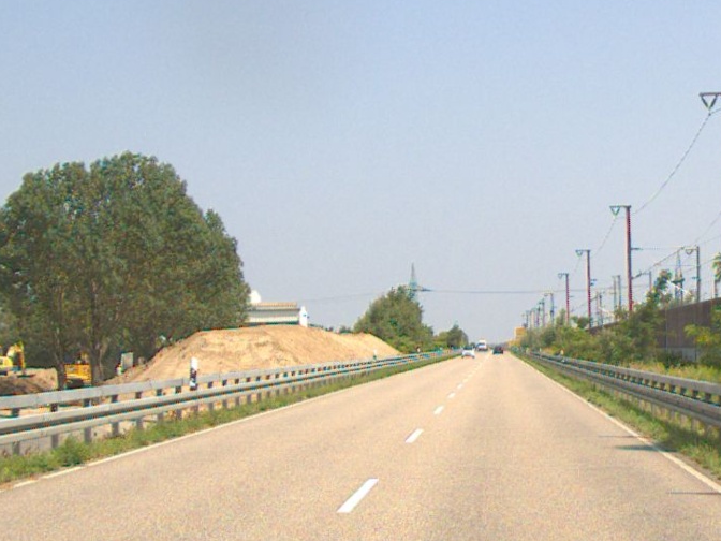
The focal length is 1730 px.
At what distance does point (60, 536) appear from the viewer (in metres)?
14.0

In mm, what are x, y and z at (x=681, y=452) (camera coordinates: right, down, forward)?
(4484, 2421, 23832)

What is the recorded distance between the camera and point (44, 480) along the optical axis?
19794mm

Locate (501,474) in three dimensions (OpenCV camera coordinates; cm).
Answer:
(161, 223, 1974)

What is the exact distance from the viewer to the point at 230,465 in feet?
71.1

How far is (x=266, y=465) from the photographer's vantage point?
21712mm

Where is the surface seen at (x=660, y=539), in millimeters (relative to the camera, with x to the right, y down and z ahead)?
(2349, 2009, 13386)

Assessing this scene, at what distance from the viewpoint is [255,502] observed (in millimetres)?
16703

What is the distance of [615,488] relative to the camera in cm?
1806

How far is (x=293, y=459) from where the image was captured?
22.7 m

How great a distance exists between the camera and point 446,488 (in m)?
18.1

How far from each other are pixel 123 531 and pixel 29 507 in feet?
8.52

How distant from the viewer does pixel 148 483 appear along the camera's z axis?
1922 cm

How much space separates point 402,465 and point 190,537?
26.3 ft
